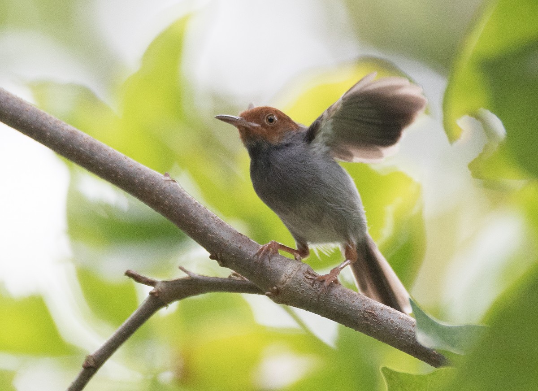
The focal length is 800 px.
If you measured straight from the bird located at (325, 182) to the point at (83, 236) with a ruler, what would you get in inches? 3.9
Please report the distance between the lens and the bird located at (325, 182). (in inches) 11.8
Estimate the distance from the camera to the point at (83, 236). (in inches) 9.5
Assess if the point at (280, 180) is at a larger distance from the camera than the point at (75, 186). yes
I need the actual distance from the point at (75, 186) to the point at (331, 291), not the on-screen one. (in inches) 3.4
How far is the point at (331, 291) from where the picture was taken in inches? 9.0
